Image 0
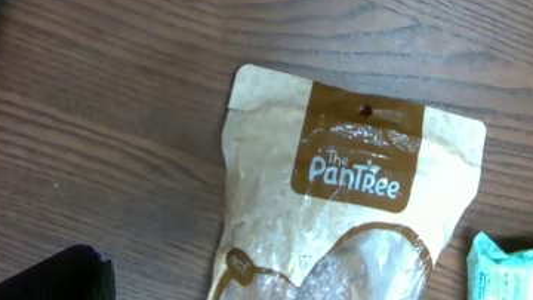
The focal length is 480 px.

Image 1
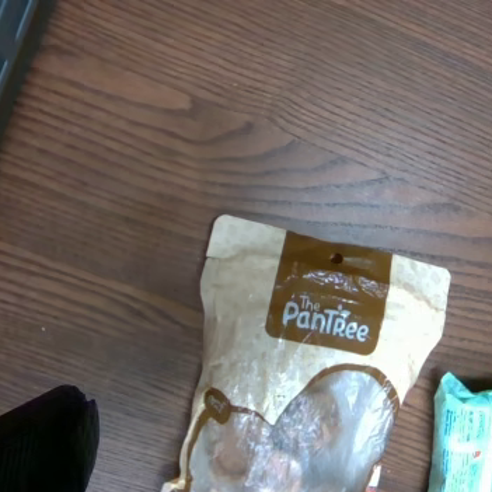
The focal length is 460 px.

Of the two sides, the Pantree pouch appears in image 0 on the right.
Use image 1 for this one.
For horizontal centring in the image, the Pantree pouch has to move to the left.
